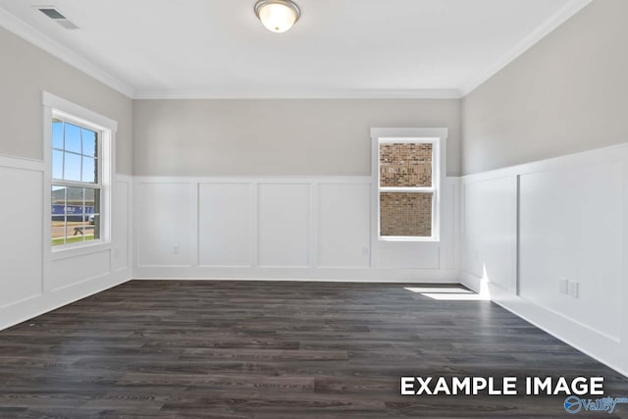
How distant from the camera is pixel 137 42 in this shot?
10.4 feet

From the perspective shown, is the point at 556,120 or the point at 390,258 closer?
the point at 556,120

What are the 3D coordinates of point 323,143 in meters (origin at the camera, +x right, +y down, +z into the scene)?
(0.13, -0.92, 4.50)

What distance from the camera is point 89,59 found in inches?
140

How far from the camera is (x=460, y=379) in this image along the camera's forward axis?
1.93 metres

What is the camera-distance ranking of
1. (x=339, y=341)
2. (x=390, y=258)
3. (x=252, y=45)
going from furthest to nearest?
(x=390, y=258) > (x=252, y=45) > (x=339, y=341)

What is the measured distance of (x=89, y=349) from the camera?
231 centimetres

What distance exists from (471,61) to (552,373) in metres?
3.05

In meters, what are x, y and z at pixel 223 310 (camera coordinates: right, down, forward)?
(-0.90, 1.00, 3.21)

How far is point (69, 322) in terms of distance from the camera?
2.86 m

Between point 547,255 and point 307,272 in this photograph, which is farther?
point 307,272

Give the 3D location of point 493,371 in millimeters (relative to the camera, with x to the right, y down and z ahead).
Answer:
(1117, 1010, 2018)

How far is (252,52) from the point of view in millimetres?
3334

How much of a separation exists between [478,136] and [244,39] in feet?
9.56

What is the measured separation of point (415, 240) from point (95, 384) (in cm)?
378

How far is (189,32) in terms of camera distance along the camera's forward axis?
2.96 metres

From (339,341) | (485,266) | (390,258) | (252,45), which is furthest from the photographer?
(390,258)

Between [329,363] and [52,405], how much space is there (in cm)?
152

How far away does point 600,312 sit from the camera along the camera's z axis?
7.20ft

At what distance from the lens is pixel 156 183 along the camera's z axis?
14.9 ft

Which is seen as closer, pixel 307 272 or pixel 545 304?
pixel 545 304

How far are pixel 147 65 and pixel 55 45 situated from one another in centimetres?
83

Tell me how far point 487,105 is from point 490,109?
0.31 feet
